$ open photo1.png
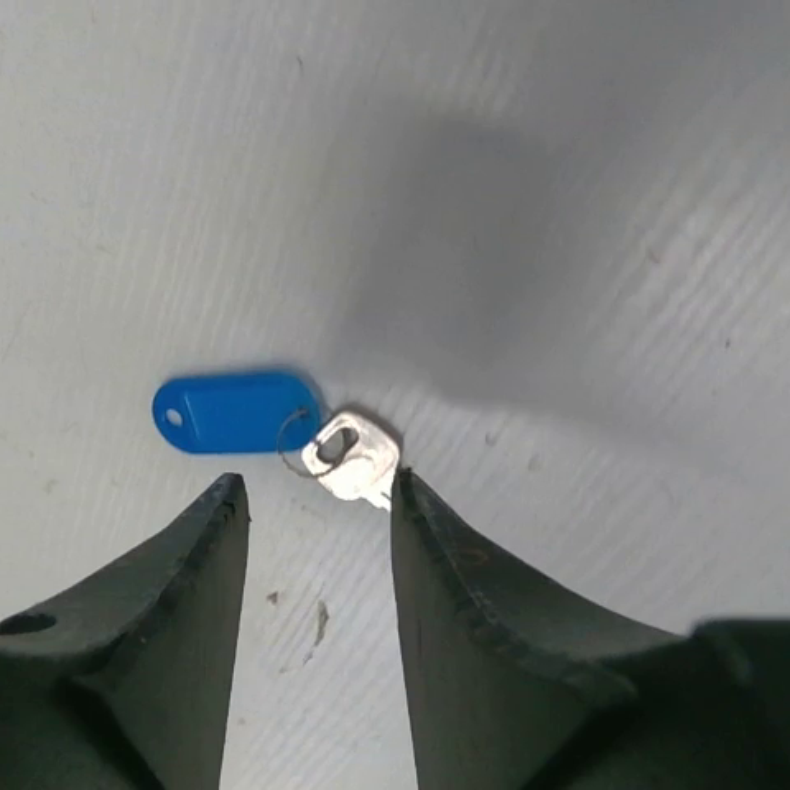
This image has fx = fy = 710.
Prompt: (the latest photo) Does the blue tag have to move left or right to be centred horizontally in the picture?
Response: right

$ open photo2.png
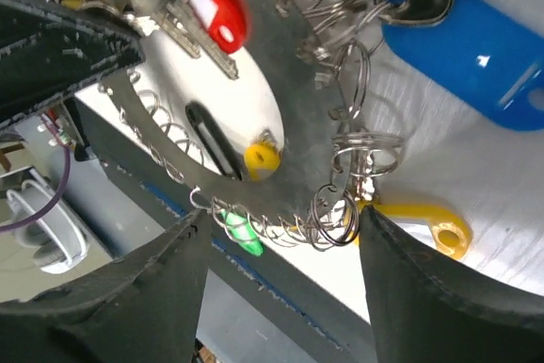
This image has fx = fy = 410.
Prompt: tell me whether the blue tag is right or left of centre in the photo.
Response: right

